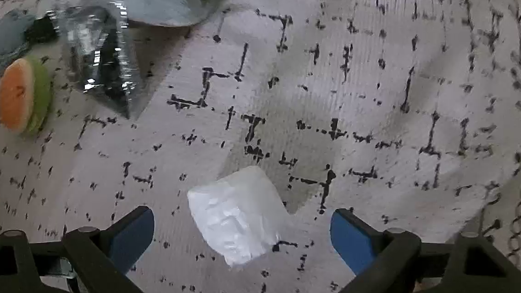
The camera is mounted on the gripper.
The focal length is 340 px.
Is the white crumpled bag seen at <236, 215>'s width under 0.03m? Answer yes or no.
No
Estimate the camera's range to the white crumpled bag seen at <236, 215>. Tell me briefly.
The distance between the lens and the white crumpled bag seen at <236, 215> is 15.6cm.
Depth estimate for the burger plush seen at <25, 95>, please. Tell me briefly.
The burger plush seen at <25, 95> has a depth from the camera of 21.1cm.
